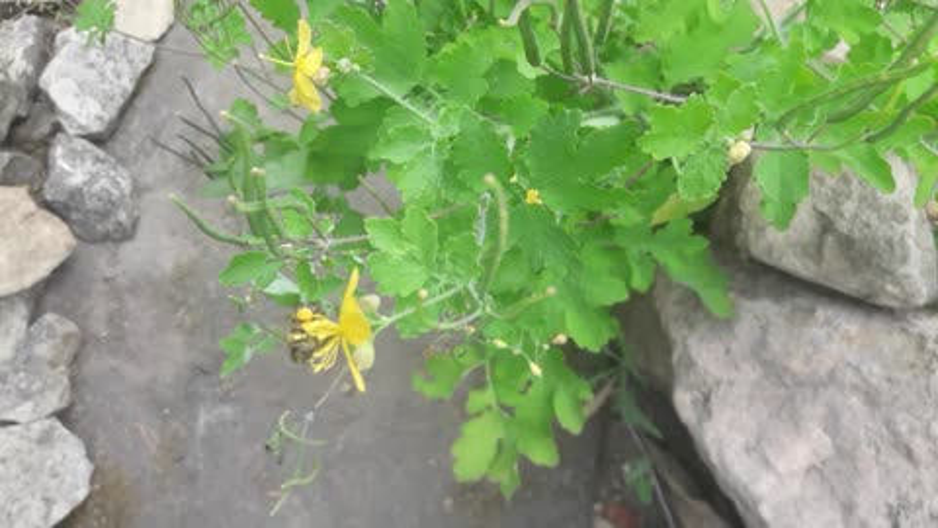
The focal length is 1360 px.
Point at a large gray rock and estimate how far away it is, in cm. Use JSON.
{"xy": [92, 81], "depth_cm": 53.1}
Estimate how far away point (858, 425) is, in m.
0.391
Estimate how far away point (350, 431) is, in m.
0.503
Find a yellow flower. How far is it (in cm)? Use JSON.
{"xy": [341, 335], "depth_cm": 27.2}
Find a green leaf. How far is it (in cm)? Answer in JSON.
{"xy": [692, 264], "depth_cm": 41.0}
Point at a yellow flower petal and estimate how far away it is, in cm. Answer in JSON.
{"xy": [352, 315], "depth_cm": 26.5}
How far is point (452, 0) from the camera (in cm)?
35.9
